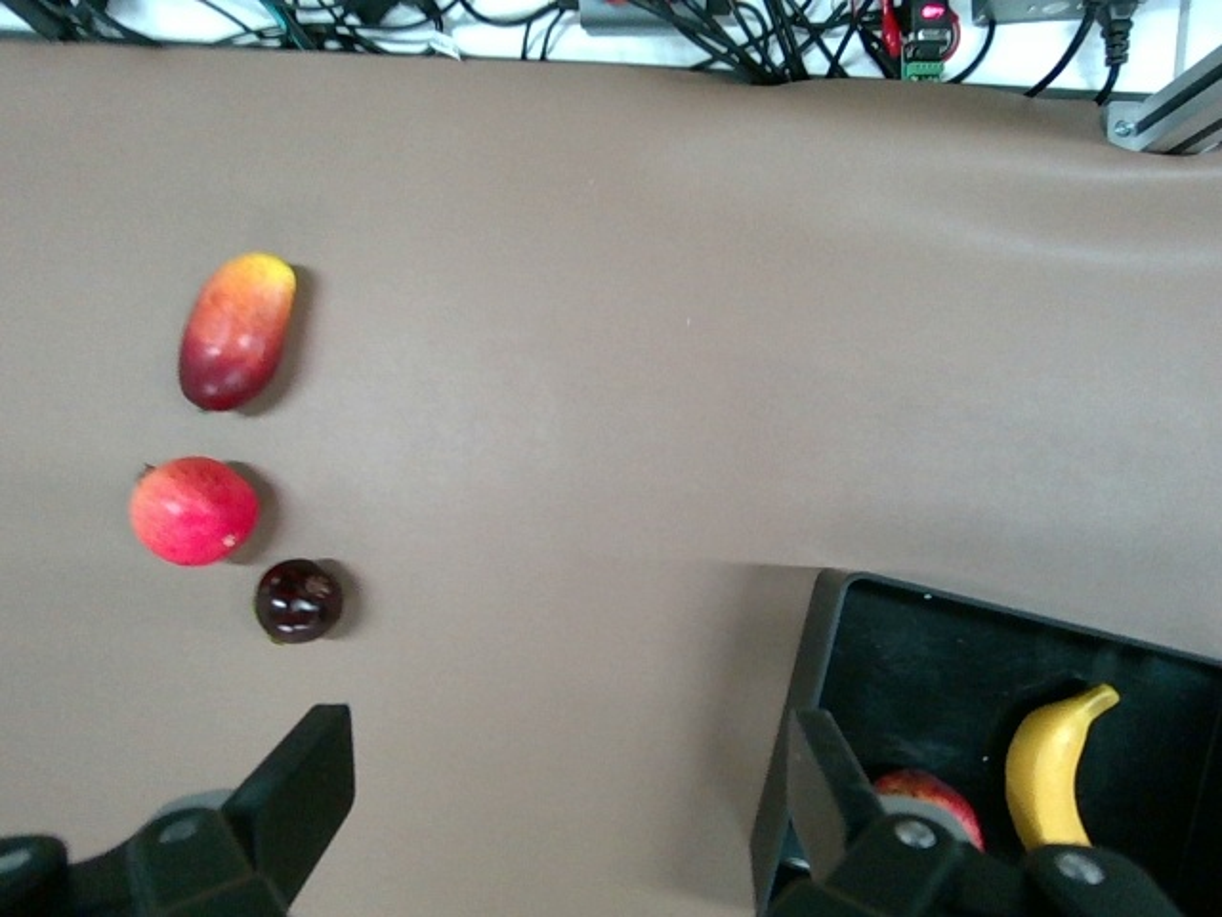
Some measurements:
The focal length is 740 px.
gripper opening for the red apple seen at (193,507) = 8 centimetres
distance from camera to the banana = 50 centimetres
